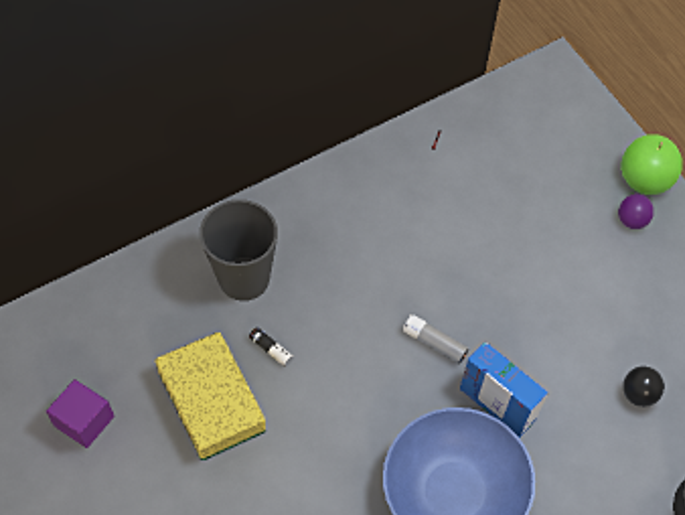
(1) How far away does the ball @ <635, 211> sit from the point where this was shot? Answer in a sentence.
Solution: I'd say 1.26 m.
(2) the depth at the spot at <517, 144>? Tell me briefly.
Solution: Around 1.34 m.
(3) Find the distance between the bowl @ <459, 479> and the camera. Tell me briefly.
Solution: Somewhere near 1.13 m.
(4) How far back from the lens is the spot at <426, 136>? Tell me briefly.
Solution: Depth: 1.34 m.
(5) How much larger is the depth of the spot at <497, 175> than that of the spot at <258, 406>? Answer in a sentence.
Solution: The gap is 0.18 m.
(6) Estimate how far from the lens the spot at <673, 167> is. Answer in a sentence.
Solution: That's 1.27 m.
